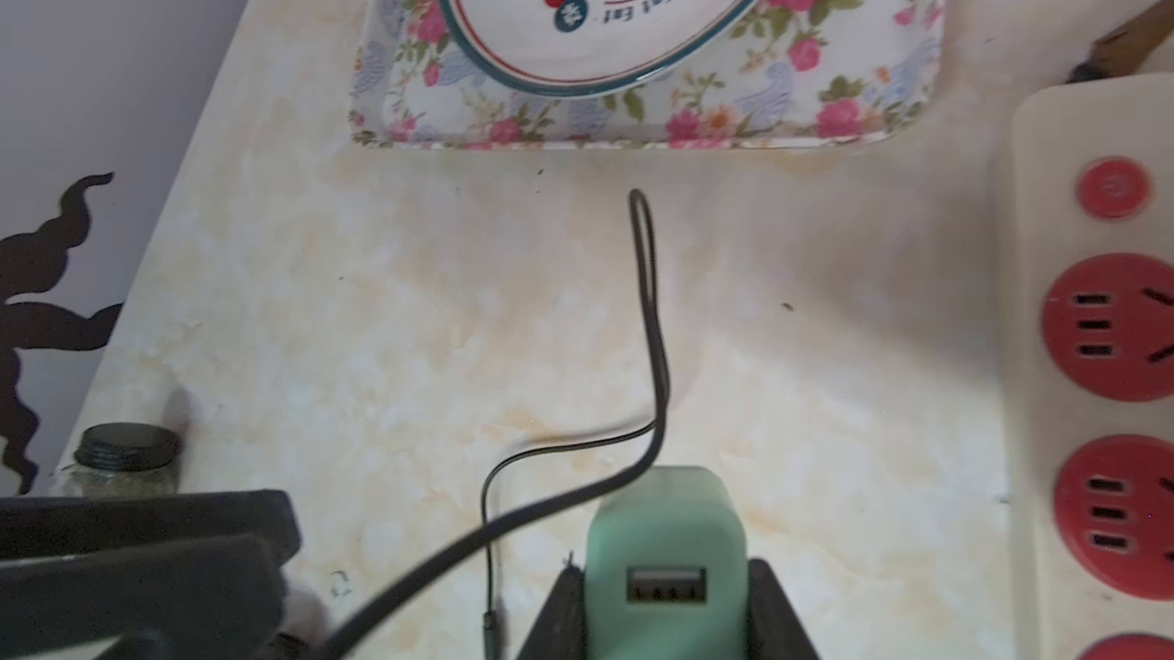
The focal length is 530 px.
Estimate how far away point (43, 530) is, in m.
0.109
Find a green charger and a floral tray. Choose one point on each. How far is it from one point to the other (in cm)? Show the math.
Green charger: pixel (668, 557), depth ≈ 8.1 cm
Floral tray: pixel (819, 69), depth ≈ 21.1 cm
Offset across the image ≈ 13.7 cm
Depth offset = 21.1 − 8.1 = 13.0 cm
Distance = √(offset across the image² + depth offset²) = √(13.7² + 13.0²) = 18.9 cm
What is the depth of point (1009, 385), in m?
0.166
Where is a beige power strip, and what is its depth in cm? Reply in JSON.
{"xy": [1141, 118], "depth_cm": 14.7}
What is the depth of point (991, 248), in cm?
18.1
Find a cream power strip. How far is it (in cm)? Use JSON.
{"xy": [1141, 612], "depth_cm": 13.1}
